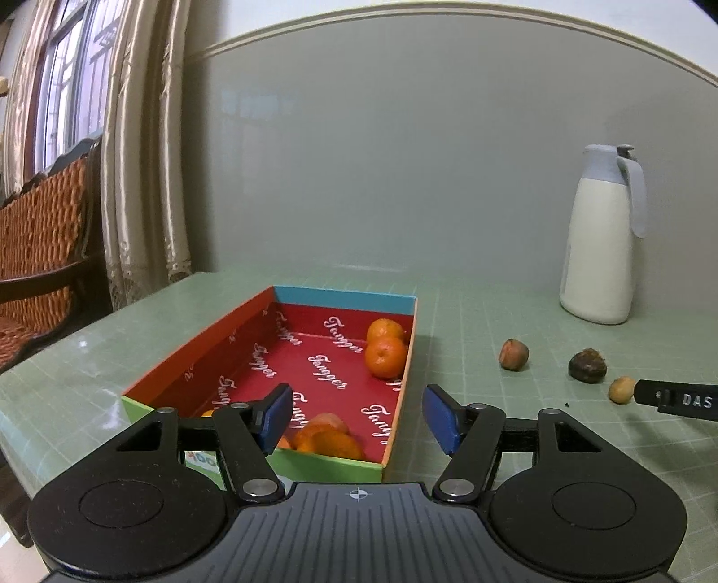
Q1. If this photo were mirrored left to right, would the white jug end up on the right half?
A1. No

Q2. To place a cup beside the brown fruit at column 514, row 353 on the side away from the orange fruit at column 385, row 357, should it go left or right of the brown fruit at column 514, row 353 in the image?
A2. Right

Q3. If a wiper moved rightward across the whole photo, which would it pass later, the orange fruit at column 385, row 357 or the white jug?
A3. The white jug

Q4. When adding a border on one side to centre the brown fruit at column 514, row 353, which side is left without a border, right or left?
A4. Left

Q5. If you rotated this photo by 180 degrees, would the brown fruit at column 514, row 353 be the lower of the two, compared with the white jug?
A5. No

